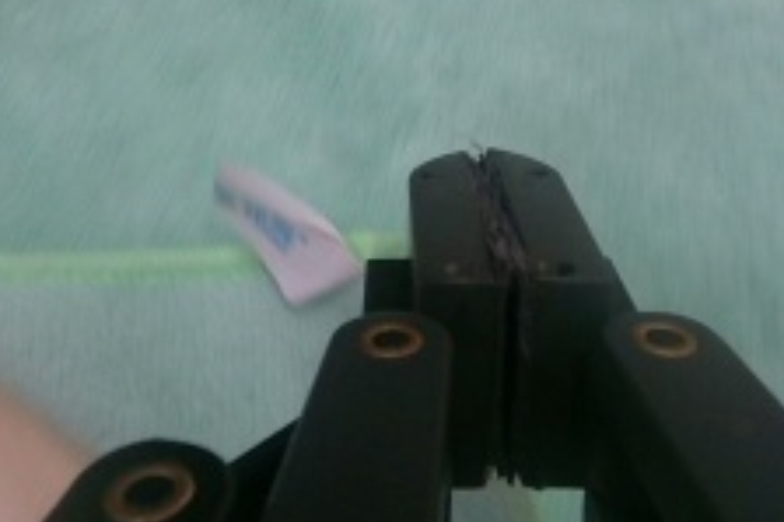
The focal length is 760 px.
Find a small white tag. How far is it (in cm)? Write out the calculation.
Location: (302, 250)
Edges: (256, 247), (310, 207)
Apparent span = sqrt((310 - 256)**2 + (247 - 207)**2) = 67 px
Real span ~ 1.5 cm
Distance from the camera = focal length * real span / apparent span = 760 * 1.5 / 67 = 17.0 cm
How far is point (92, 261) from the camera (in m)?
0.175
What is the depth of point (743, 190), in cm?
16.8
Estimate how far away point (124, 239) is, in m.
0.177
